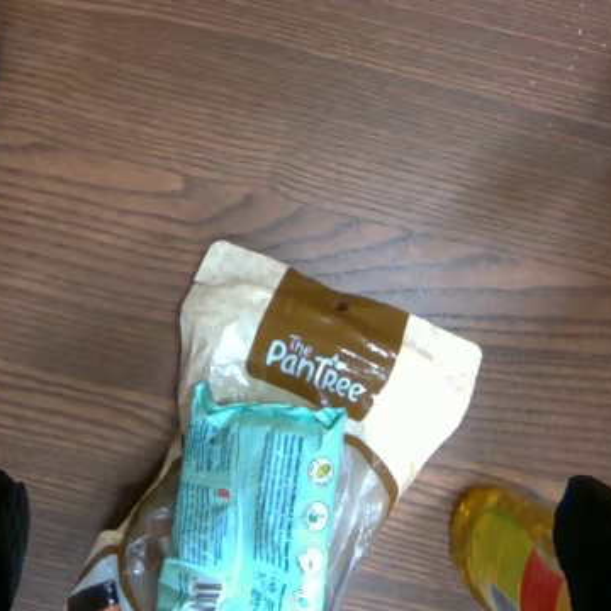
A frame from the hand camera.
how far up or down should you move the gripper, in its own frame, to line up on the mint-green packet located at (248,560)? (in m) The up/down move of the end effector in its own frame that lines it up with the mint-green packet located at (248,560) is 0.138 metres down.
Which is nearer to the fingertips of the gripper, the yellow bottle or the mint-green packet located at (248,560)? The mint-green packet.
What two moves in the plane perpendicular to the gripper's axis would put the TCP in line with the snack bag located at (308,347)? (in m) The alignment correction needed for the snack bag located at (308,347) in the gripper's own frame is 0.013 metres right and 0.064 metres down.
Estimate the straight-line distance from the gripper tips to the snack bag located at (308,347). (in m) About 0.176 metres from the snack bag located at (308,347).
